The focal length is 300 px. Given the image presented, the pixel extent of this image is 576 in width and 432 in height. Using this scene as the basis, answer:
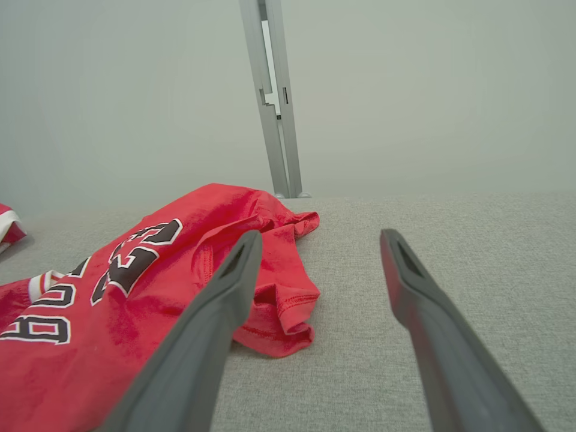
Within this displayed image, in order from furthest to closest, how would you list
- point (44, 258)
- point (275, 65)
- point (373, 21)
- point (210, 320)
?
1. point (275, 65)
2. point (373, 21)
3. point (44, 258)
4. point (210, 320)

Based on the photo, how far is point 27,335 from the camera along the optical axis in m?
0.23

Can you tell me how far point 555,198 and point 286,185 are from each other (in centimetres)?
54.7

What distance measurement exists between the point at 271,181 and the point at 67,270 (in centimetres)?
49.4

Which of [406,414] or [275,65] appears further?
[275,65]

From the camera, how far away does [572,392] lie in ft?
0.54

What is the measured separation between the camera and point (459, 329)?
2.53 inches

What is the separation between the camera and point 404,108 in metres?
0.62

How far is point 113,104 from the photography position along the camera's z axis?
0.76 metres

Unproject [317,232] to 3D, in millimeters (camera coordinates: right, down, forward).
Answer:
(36, 20, 356)

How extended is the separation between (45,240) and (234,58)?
49.0 cm

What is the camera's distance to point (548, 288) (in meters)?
0.23

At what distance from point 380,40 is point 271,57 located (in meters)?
0.23

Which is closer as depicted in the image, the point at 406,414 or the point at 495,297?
the point at 406,414

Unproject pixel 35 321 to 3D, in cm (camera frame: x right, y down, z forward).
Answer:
(-19.9, 8.4, 24.1)

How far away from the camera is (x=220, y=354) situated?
0.07 meters

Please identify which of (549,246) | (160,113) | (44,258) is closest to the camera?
(549,246)

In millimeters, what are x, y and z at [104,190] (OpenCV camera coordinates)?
(-529, -74, 888)

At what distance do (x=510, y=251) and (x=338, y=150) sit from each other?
1.553 feet

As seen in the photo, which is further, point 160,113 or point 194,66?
point 160,113

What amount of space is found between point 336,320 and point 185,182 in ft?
2.25

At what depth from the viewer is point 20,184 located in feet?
3.09

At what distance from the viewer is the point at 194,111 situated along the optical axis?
722 millimetres
